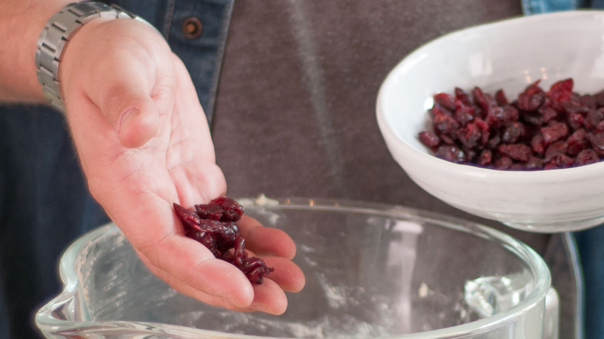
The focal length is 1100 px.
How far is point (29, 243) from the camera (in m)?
0.74
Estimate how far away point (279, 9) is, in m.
0.65
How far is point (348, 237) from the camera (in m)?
0.57
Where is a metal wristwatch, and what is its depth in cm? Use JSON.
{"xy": [63, 36], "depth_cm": 54.4}
